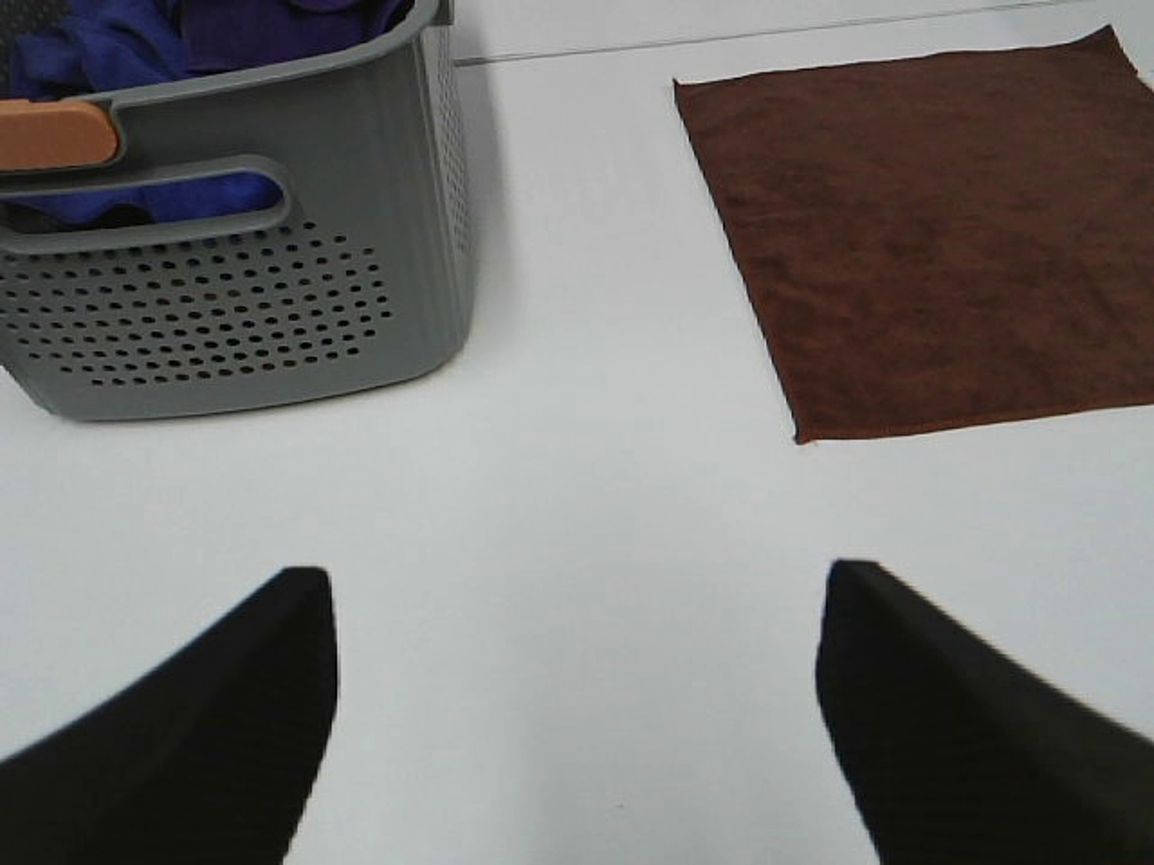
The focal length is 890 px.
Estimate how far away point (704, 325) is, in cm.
50.5
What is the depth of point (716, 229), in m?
0.557
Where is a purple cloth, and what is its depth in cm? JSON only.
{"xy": [244, 33], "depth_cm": 49.7}
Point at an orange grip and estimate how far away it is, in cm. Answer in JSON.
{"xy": [54, 130], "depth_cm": 31.3}
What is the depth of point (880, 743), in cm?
10.2
